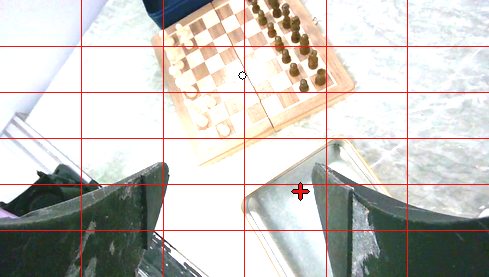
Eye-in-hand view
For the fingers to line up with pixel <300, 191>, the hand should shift 9 cm right.
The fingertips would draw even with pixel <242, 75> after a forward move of 28 cm.
